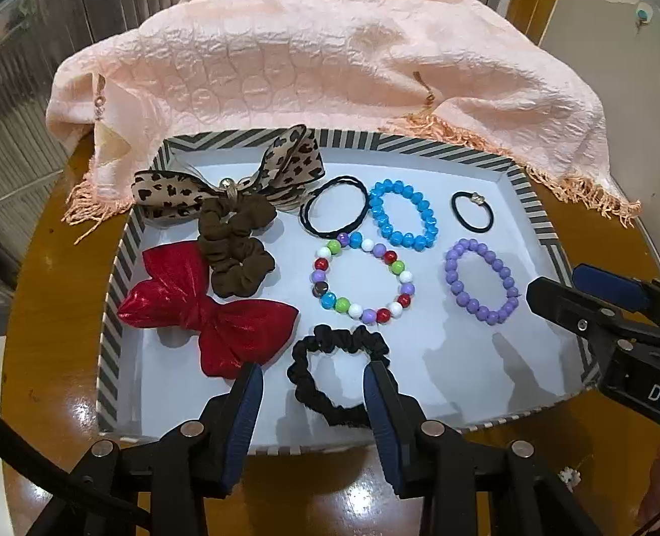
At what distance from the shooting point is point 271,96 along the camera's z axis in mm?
285

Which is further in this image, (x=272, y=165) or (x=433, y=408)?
(x=272, y=165)

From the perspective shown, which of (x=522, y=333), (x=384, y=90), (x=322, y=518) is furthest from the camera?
(x=384, y=90)

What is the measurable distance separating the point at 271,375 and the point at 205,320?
0.165 feet

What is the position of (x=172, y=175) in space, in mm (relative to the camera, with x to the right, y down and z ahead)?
(-104, -63, 181)

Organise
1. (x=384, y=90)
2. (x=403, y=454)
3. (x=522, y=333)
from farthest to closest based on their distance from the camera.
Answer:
(x=384, y=90) > (x=522, y=333) > (x=403, y=454)

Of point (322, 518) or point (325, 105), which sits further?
point (325, 105)

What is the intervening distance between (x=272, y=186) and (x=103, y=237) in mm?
153

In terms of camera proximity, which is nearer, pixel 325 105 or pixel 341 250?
pixel 341 250

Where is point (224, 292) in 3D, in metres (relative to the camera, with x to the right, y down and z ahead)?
(-0.065, 0.014, 0.182)

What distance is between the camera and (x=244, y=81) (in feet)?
0.856

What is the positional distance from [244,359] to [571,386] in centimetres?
24.8

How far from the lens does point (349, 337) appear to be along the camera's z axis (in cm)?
18.0

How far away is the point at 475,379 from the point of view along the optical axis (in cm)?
18.3

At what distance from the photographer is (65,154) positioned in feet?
0.969

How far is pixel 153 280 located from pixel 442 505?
18.6cm

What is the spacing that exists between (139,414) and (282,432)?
0.090 m

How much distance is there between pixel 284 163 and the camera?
213 mm

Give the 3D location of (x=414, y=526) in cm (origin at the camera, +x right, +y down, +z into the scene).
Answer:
(5.4, 15.3, 13.3)

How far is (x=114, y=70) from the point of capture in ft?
0.680

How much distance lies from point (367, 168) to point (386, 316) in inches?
5.56

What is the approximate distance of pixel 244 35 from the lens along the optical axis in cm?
21.4

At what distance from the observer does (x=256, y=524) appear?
12.7 cm
